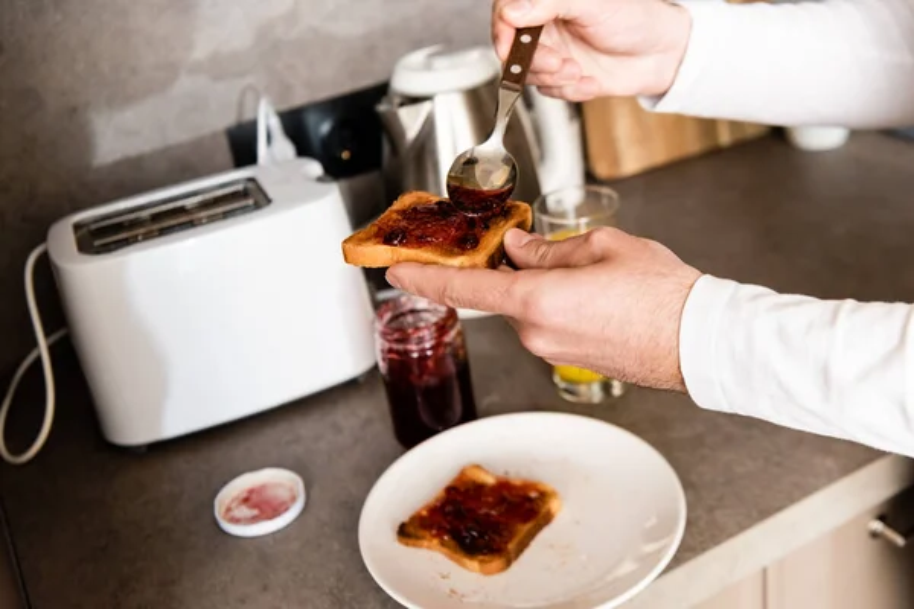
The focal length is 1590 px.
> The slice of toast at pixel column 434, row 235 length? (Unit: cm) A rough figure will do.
12 cm
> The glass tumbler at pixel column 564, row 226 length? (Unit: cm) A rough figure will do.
16 cm
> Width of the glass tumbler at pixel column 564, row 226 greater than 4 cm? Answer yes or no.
yes
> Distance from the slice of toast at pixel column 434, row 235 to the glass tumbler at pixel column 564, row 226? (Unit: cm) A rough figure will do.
20 cm
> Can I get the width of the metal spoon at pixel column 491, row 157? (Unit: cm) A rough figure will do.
4 cm
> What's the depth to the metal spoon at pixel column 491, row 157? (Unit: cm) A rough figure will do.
103 cm
